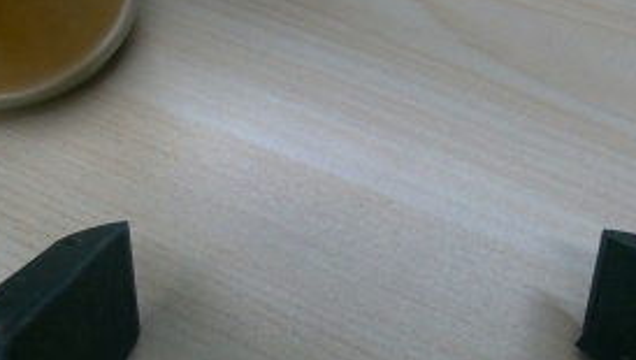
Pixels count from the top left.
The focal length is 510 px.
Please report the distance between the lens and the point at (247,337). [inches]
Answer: The camera is 5.1 in from the point at (247,337).
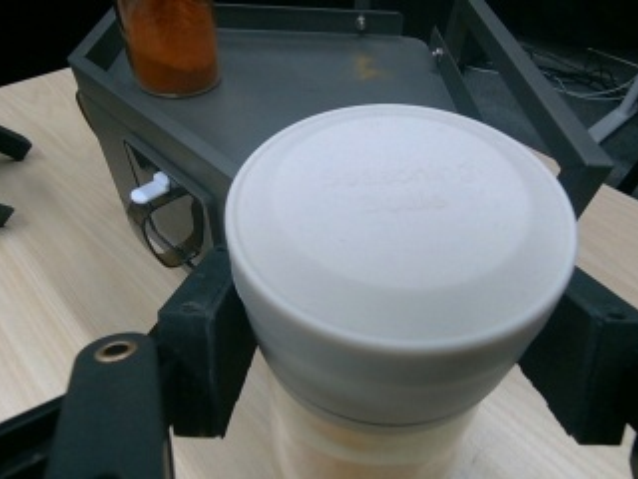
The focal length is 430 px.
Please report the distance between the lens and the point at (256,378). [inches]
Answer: The camera is 10.8 in from the point at (256,378).
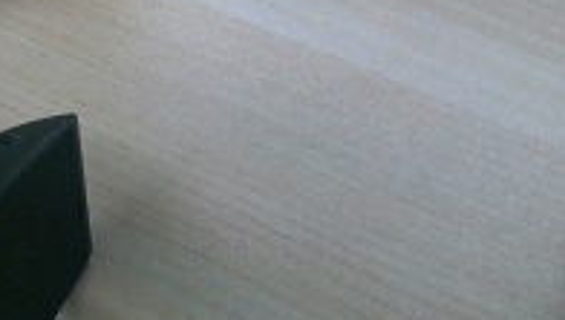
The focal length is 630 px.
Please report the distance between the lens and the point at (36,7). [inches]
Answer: The camera is 6.4 in from the point at (36,7).
